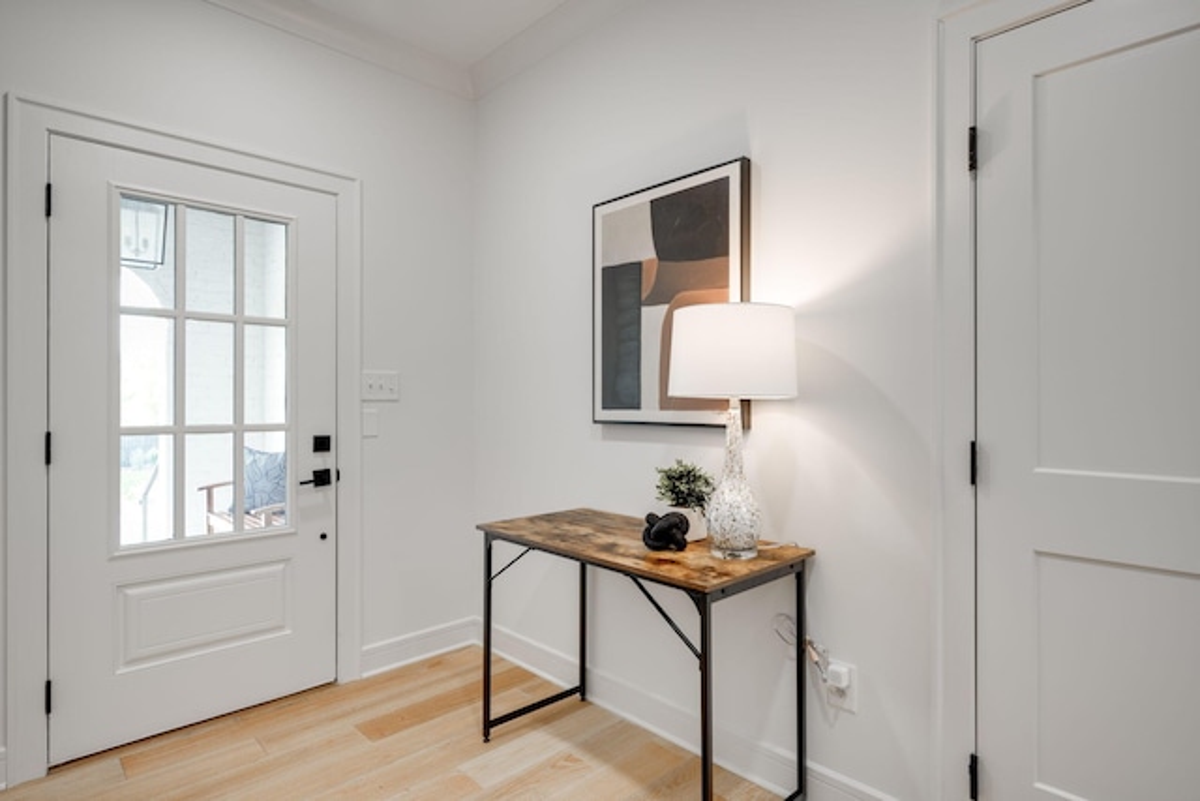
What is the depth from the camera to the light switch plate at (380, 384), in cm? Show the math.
Opposite edges: (360, 386), (399, 386)
Physical size across the view ≈ 16.5 cm
Size in the image = 399 - 360 = 39 px
Focal length ≈ 660 px
Depth = focal length × physical size / size in the image = 660 × 16.5 / 39 = 279.2 cm
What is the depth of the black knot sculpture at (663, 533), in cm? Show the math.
Opposite edges: (642, 531), (689, 531)
Physical size across the view ≈ 13.2 cm
Size in the image = 689 - 642 = 47 px
Depth = focal length × physical size / size in the image = 660 × 13.2 / 47 = 185.4 cm
